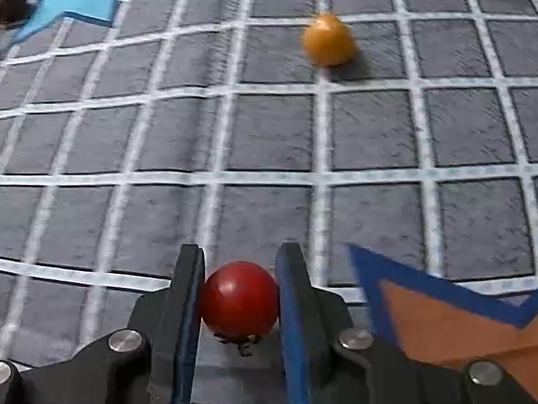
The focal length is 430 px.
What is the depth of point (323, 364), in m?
0.07
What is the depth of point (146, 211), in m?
0.16
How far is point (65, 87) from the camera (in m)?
0.22
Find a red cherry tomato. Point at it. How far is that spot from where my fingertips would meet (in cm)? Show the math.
Where the fingertips would meet: at (240, 270), depth ≈ 12.9 cm
Red cherry tomato: at (240, 297), depth ≈ 9.9 cm
Forward = object depth - fingertip depth = 9.9 - 12.9 = -3.0 cm
Right of the fingertips ≈ 0.0 cm
Down from the fingertips ≈ -0.2 cm
Total distance = sqrt(forward^2 + right^2 + down^2) = sqrt((-3.0)^2 + 0.0^2 + (-0.2)^2) = 3.0 cm
